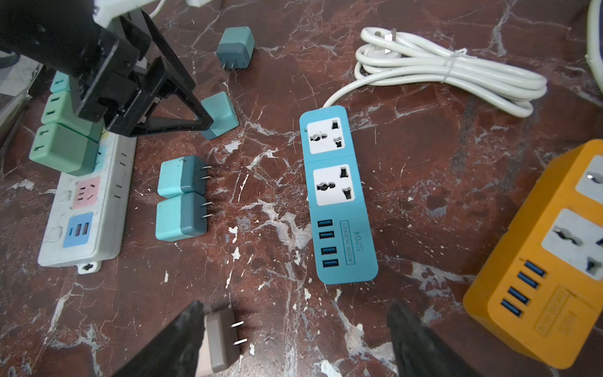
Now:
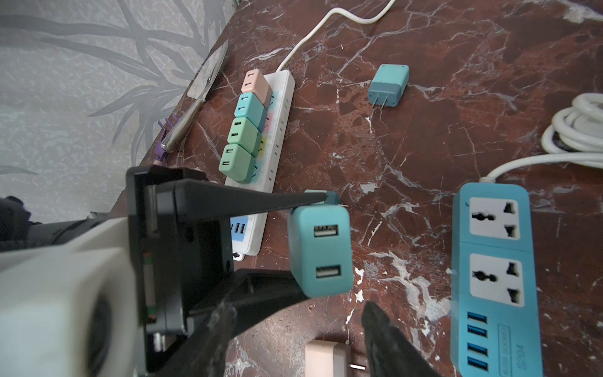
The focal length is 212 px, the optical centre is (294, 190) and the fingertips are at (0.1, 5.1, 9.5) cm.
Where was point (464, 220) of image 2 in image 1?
[305, 144]
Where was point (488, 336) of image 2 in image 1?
[335, 235]
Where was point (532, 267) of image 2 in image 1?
[356, 167]
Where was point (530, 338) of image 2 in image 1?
[362, 223]
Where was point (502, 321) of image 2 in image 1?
[342, 218]
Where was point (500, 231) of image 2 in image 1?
[331, 145]
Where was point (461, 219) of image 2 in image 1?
[303, 144]
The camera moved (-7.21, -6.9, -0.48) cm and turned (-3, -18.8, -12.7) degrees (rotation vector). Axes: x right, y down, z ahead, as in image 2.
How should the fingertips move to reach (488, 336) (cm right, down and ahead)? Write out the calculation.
In image 1: (335, 235)
Lens distortion: small, but non-square pixels can throw off triangulation
Estimated depth ~ 17.0 cm
Right of the camera ~ 15.7 cm
Down from the camera ~ 10.9 cm
From the fingertips = (right, down, depth) - fingertips = (15.7, 10.9, 17.0) - (0.1, 5.1, 9.5) = (15.6, 5.8, 7.5) cm
Would closing now pinch that exact spot? no
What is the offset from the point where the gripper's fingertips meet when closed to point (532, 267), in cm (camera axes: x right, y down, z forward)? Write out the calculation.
In image 1: (356, 167)
Lens distortion: small
Corrected for the turn = (356, 167) rotated by (3, 18.8, 12.7) degrees = (449, 176)
Shift in y = 176 - 267 = -91 px
Pixels from centre = 176 - 190 = -14 px
Depth = (focal length * move down - pixels from centre * move ahead) / shift = (212 * (-6.9) - (-14) * (-0.48)) / (-91) = (-1462.8 - 6.72) / (-91) = -1469.52 / (-91) = 16.1 cm
Right of the camera ~ 18.2 cm
Down from the camera ~ 5.5 cm
From the fingertips = (right, down, depth) - fingertips = (18.2, 5.5, 16.1) - (0.1, 5.1, 9.5) = (18.1, 0.4, 6.6) cm
Would closing now pinch that exact spot? no
